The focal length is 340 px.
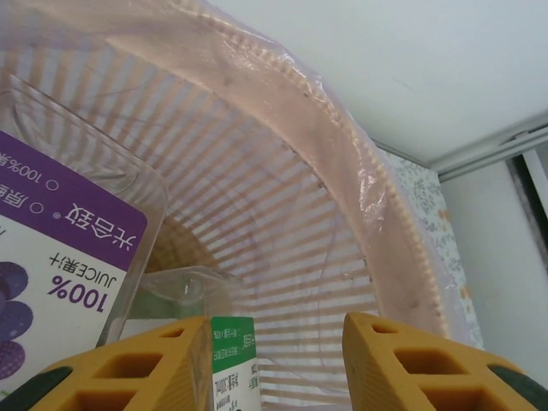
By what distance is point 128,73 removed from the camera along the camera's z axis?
93mm

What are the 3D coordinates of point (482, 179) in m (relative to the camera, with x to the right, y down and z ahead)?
(0.604, -0.075, 0.951)

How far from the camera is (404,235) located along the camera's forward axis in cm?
11.3

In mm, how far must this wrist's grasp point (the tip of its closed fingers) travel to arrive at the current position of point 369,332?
27

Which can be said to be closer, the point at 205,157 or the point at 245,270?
the point at 205,157

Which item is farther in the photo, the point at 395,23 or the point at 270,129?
the point at 395,23

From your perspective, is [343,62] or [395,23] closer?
[395,23]

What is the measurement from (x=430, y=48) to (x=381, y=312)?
0.585 meters

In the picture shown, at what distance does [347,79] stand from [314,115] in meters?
0.560

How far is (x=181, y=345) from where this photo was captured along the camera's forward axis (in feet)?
0.239

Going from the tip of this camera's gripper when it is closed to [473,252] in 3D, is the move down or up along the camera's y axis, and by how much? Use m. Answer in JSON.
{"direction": "down", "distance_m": 0.096}

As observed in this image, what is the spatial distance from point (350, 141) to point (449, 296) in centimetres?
6.1

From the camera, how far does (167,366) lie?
65mm

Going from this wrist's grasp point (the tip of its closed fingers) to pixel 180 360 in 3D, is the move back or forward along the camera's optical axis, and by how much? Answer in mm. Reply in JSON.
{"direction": "back", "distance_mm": 26}

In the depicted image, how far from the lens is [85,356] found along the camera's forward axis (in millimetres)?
68

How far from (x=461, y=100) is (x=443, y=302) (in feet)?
2.475

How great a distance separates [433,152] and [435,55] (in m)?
0.417

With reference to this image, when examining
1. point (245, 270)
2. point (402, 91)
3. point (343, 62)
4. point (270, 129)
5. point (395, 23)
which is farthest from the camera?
point (402, 91)

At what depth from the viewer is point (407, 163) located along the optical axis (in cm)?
83.4

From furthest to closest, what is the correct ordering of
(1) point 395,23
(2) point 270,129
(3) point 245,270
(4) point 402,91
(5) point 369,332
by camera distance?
(4) point 402,91 → (1) point 395,23 → (3) point 245,270 → (2) point 270,129 → (5) point 369,332

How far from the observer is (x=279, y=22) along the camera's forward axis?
1.581ft

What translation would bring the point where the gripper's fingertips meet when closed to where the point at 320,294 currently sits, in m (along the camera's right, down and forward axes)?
(0.019, 0.002, 0.047)

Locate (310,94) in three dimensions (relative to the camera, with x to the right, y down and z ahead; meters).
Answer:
(0.012, -0.034, 0.102)

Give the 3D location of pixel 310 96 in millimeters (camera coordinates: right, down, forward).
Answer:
(12, -33, 102)

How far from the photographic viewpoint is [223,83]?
96mm

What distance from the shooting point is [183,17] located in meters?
0.082

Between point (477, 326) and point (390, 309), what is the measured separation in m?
0.850
